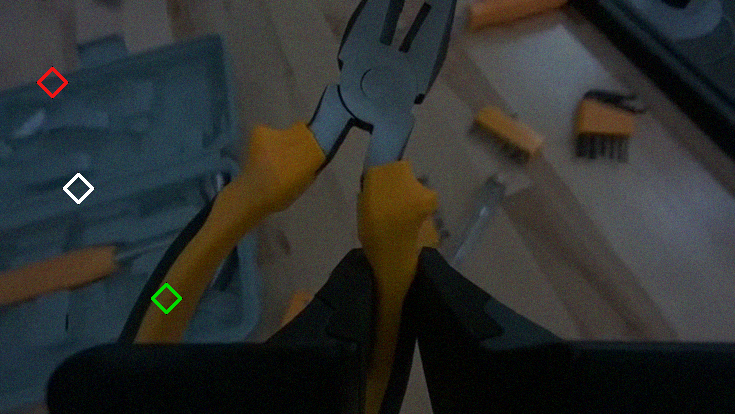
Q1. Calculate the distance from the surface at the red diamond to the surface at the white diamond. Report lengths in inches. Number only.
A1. 4.9

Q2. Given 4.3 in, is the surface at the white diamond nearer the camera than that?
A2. no

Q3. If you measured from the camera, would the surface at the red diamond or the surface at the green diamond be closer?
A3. surface at the green diamond

